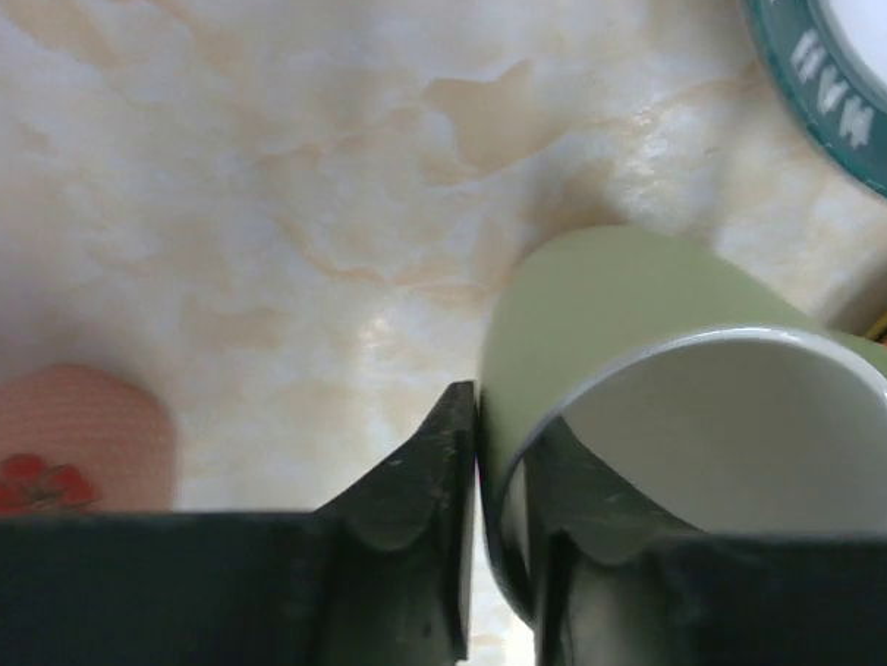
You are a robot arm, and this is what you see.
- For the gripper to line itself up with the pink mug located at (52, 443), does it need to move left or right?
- left
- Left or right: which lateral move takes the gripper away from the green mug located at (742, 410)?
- left
